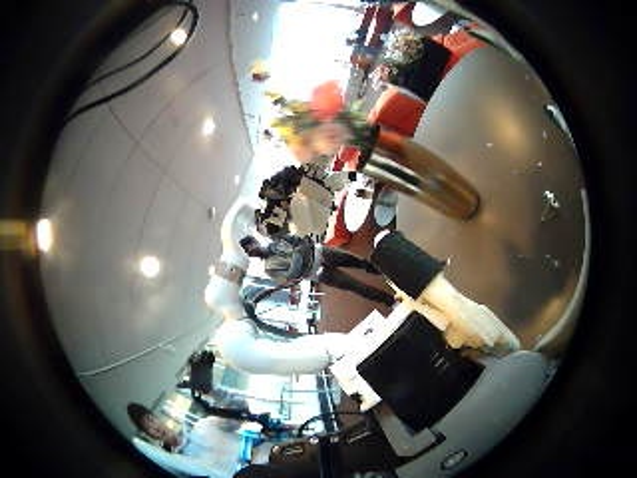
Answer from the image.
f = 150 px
Q1. Report the depth value at the spot at pixel (x=206, y=249).
A1. ~7.6 ft

Q2. Report the depth value at the spot at pixel (x=215, y=232).
A2. ~8.5 ft

Q3. Report the depth value at the spot at pixel (x=215, y=136).
A3. ~6.4 ft

Q4. Report the depth value at the spot at pixel (x=363, y=307).
A4. ~6.7 ft

Q5. Report the depth value at the spot at pixel (x=343, y=265).
A5. ~4.4 ft

Q6. Report the depth value at the spot at pixel (x=361, y=249).
A6. ~8.5 ft

Q7. What's the camera's distance to the spot at pixel (x=231, y=146)?
A7. ~8.3 ft

